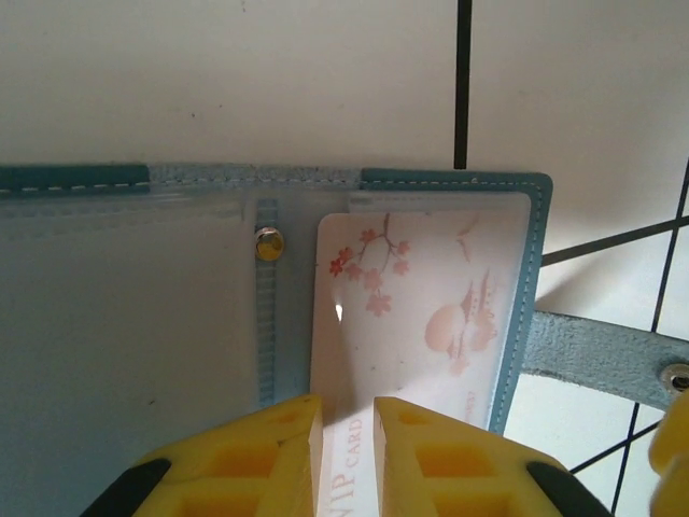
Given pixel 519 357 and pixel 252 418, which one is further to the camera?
pixel 519 357

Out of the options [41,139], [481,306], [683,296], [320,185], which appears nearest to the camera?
[41,139]

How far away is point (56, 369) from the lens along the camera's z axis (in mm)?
78

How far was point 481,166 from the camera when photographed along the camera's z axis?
4.20 inches

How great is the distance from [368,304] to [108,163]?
60mm

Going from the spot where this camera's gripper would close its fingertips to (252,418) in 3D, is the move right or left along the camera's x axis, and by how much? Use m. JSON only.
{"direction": "left", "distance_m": 0.018}

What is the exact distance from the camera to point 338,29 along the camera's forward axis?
3.23 inches

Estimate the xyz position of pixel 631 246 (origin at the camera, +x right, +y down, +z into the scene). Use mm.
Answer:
(99, -5, 145)

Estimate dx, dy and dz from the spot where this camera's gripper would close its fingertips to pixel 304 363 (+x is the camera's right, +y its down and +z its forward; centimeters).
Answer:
(-1.0, -1.0, 0.5)

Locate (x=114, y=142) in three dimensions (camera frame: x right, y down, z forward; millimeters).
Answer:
(-39, -20, 72)

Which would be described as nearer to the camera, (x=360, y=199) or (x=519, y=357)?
(x=360, y=199)

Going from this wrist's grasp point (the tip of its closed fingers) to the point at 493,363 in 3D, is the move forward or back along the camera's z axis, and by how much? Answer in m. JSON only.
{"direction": "forward", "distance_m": 0.032}

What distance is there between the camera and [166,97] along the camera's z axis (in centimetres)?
7.3

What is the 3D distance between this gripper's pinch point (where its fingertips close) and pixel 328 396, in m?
0.009

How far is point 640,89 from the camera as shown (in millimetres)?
123

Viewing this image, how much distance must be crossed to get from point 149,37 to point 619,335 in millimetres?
137

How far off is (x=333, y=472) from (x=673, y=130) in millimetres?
147

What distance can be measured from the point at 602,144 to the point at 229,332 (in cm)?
11.6

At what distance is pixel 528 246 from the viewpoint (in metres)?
0.120

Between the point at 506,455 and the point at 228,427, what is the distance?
0.152 feet

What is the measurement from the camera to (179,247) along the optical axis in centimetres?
8.1

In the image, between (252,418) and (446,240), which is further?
(446,240)

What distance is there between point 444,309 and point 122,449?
0.260 ft

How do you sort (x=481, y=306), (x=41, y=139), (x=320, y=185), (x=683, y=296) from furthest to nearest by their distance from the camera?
(x=683, y=296) > (x=481, y=306) > (x=320, y=185) > (x=41, y=139)

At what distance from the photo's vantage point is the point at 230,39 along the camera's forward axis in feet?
0.245

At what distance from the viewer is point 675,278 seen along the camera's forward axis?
0.163m

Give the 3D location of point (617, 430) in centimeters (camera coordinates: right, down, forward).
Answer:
(11.7, 7.2, 18.0)
